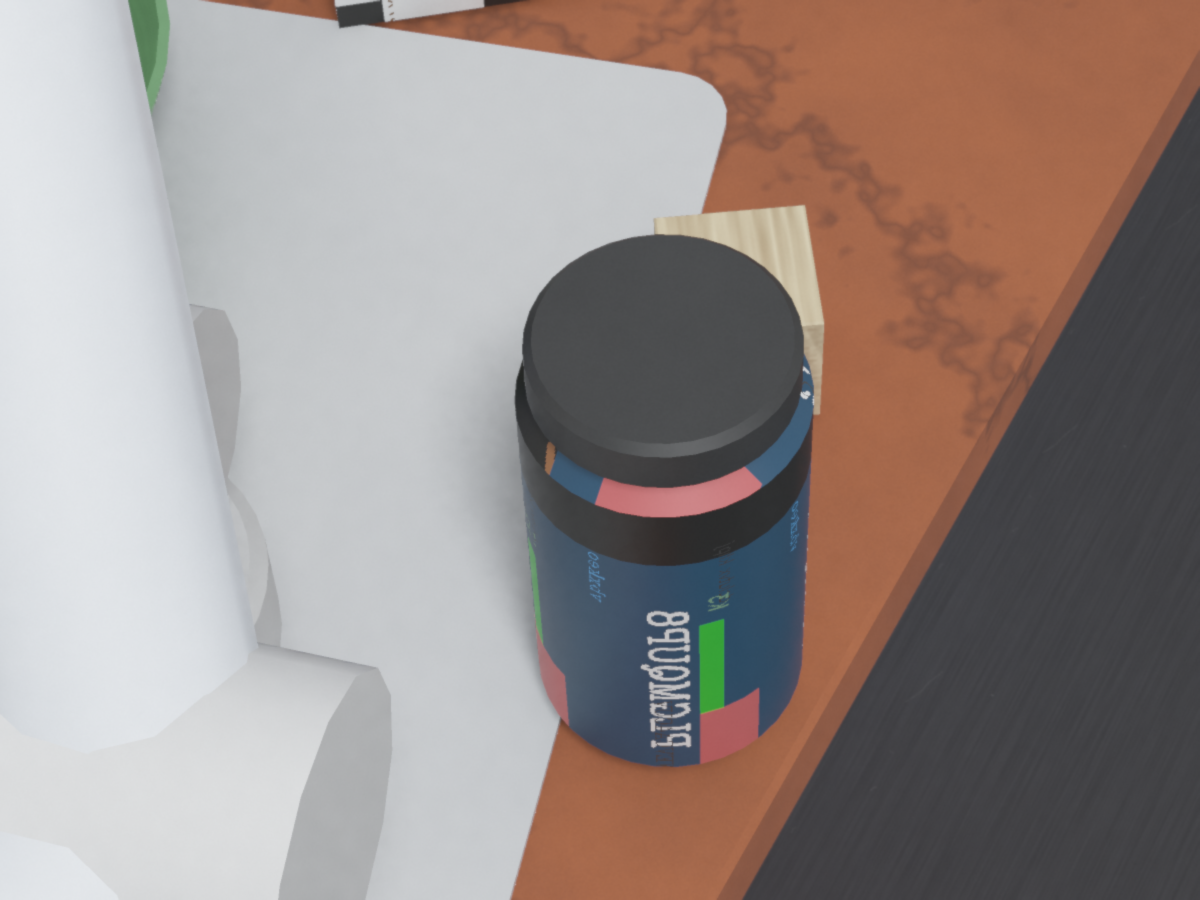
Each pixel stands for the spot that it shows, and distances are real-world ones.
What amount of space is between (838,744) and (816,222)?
85.1 cm

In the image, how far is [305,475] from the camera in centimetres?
76.0

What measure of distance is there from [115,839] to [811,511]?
1.005ft

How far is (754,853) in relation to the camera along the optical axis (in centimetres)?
70.8

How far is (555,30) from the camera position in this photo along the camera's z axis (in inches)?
33.56

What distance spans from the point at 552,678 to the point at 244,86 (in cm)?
23.3

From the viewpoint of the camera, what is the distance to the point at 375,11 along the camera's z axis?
0.849 meters

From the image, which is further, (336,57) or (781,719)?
(336,57)

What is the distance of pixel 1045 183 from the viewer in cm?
81.2

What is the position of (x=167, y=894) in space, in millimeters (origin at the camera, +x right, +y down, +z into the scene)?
(-71, 73, 479)

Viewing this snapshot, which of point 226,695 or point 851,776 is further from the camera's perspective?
point 851,776

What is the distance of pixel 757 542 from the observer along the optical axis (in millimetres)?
632

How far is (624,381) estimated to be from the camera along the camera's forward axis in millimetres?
609

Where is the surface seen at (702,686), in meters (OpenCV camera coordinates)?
(0.024, 0.054, 0.670)

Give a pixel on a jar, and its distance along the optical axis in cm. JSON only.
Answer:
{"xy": [666, 496], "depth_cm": 61.2}

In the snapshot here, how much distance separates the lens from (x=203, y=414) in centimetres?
49.2

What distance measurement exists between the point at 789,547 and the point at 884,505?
10.7 centimetres
